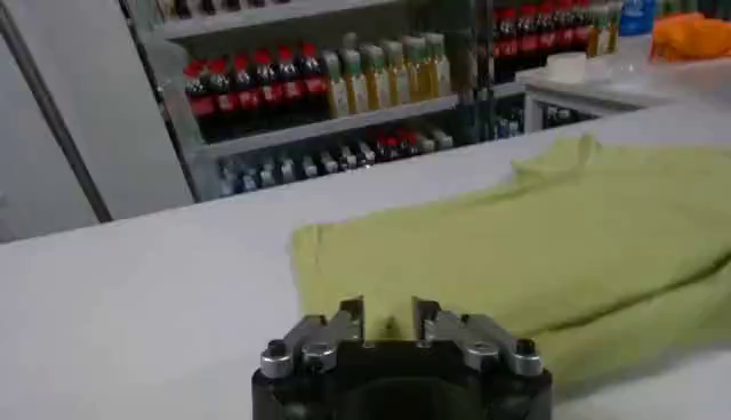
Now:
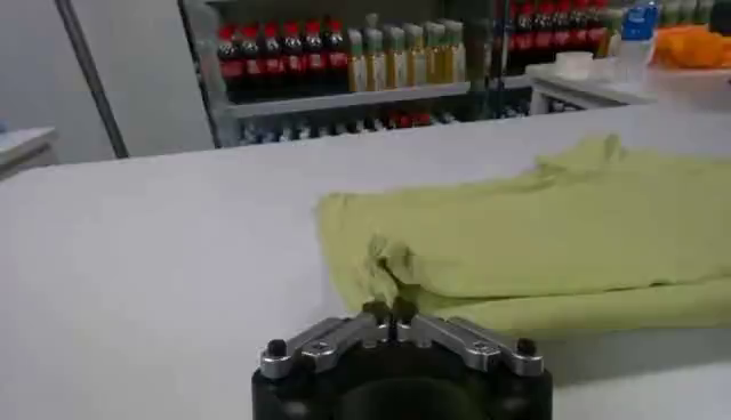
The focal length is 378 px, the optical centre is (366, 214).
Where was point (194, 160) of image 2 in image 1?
[149, 225]
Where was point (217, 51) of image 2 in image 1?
[185, 90]
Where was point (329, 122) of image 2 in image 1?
[313, 152]
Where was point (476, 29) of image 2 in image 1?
[458, 39]
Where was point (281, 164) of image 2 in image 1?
[250, 223]
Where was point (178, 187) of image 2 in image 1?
[123, 268]
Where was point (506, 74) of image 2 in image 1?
[495, 84]
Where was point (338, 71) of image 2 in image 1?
[316, 97]
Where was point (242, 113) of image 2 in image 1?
[217, 152]
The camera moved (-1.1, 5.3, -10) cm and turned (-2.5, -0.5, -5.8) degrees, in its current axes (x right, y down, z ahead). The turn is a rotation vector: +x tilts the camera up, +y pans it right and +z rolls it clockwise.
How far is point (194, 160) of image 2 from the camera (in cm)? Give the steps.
Same point in image 1: (149, 225)
Lens distortion: small
Without the rotation = (149, 225) rotated by (2.5, 0.5, 5.8) degrees = (154, 187)
Shift in x = 154 - 194 = -40 px
Pixels from centre = 154 - 366 = -212 px
Depth = (focal length * move right - pixels from centre * move ahead) / shift = (378 * (-1.1) - (-212) * (-10)) / (-40) = (-415.8 - 2120) / (-40) = -2535.8 / (-40) = 63.4 cm
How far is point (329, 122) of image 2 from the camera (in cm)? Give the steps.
Same point in image 1: (313, 152)
Lens distortion: small
Without the rotation = (313, 152) rotated by (2.5, 0.5, 5.8) degrees = (323, 130)
Shift in y = 130 - 122 = 8 px, too small to triangulate
Depth by eye: about 154.2 cm
